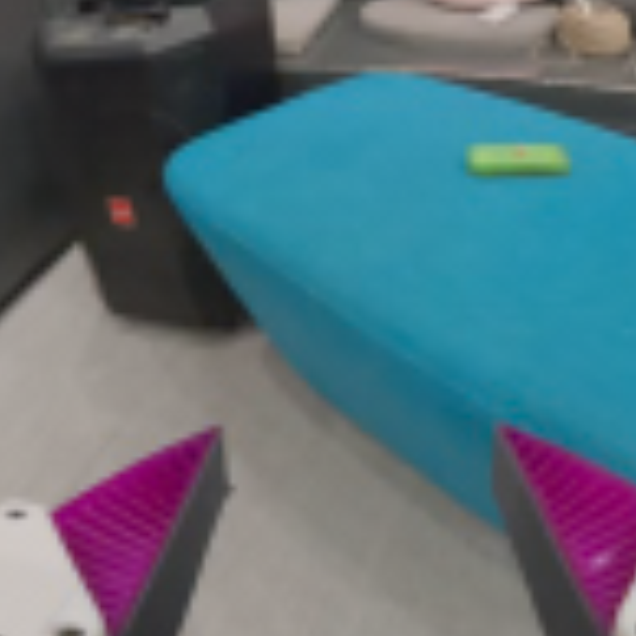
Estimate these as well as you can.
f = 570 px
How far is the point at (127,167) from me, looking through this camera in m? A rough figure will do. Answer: 0.81
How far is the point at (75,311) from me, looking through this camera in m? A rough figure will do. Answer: 1.15
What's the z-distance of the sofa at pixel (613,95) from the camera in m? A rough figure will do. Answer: 0.79
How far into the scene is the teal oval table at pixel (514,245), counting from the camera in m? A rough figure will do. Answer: 0.50
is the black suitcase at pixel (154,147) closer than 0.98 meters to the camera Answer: Yes
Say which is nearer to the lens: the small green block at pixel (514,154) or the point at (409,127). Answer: small green block at pixel (514,154)
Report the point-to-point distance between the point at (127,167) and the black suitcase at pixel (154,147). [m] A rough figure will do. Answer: 0.07
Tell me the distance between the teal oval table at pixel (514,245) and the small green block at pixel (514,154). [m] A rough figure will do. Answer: 0.16
